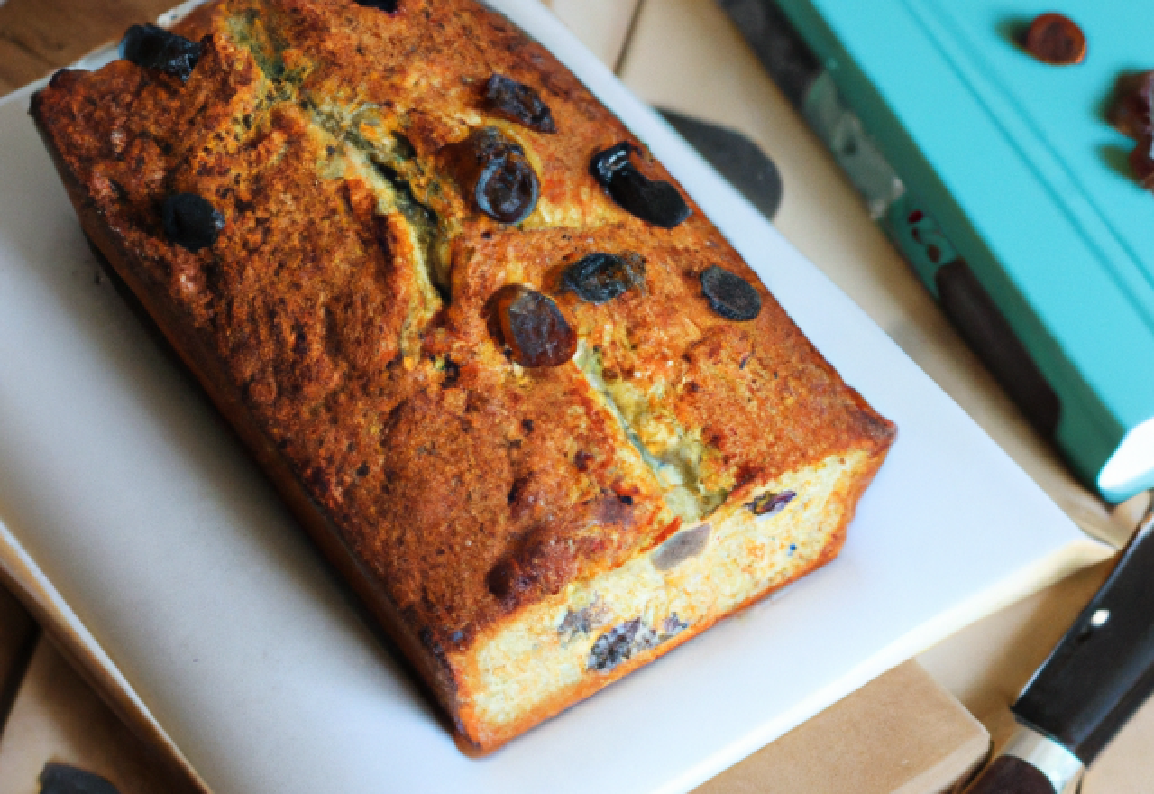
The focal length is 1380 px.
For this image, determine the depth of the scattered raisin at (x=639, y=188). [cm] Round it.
31 cm
